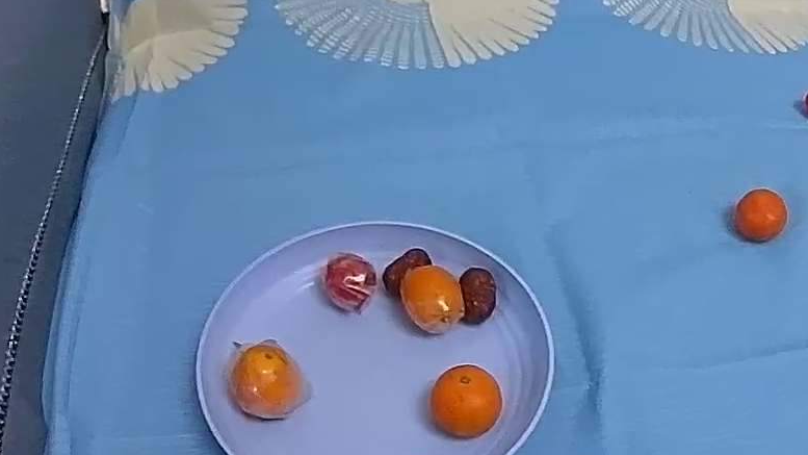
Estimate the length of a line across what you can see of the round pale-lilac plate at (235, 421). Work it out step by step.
True size ≈ 20.3 cm
Edges: (196, 365), (552, 365)
Size in pixels = 552 - 196 = 356 px
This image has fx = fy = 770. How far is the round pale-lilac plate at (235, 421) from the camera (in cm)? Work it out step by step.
Distance from the camera = focal length * true size / size in pixels = 770 * 20.3 / 356 = 43.9 cm
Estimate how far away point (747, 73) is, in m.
0.67
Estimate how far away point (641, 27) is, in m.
0.71
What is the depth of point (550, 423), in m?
0.43
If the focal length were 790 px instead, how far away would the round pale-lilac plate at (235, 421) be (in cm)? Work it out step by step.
Distance from the camera = focal length * true size / size in pixels = 790 * 20.3 / 356 = 45.0 cm
